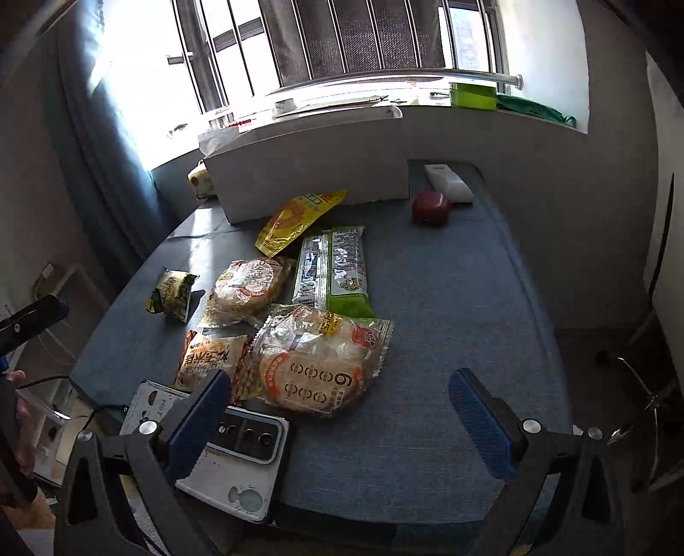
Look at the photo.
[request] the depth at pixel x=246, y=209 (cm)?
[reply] approximately 37.5 centimetres
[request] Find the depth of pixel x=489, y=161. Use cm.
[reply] approximately 43.1 centimetres
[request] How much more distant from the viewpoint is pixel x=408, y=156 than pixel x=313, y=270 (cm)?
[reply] approximately 23.3 centimetres
